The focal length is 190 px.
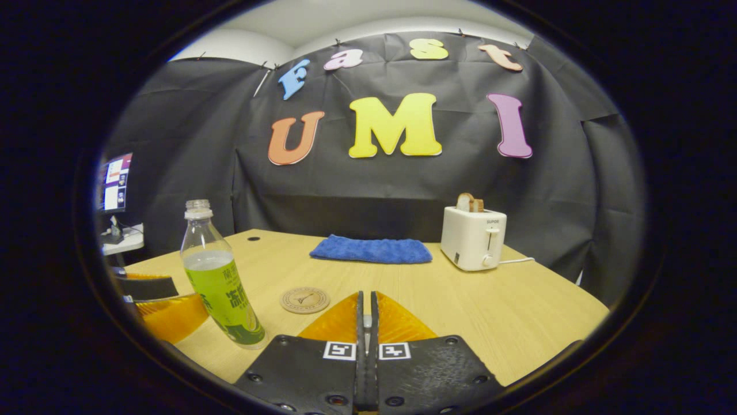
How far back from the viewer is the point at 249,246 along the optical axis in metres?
0.54

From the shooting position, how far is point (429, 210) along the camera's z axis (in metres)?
0.62

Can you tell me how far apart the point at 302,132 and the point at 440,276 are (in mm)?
846

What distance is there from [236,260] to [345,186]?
0.49m

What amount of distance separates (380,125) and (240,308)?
29.26 inches

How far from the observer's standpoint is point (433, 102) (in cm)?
56.7

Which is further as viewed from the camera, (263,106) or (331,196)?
(263,106)

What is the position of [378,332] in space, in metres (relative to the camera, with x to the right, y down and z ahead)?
(0.004, 0.075, 0.082)

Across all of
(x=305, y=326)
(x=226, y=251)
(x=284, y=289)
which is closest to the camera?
(x=226, y=251)

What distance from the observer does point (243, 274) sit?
343 mm

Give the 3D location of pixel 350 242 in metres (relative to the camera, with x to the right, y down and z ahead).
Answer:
(-0.066, 0.114, 0.608)

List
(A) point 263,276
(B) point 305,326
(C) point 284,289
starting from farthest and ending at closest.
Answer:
(A) point 263,276
(C) point 284,289
(B) point 305,326

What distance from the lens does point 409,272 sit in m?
0.42

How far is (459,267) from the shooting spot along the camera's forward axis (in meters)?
0.41

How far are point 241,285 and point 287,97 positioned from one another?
110.5cm

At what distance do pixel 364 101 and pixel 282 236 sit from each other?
2.449ft

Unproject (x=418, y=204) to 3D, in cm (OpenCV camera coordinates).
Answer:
(16.8, -3.3, 62.7)

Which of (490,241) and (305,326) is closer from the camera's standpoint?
(305,326)

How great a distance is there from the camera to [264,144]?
79.2cm

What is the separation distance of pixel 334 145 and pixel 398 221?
17.08 inches

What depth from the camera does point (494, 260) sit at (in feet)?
1.21

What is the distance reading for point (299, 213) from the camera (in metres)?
0.75

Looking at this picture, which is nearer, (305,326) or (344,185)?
(305,326)
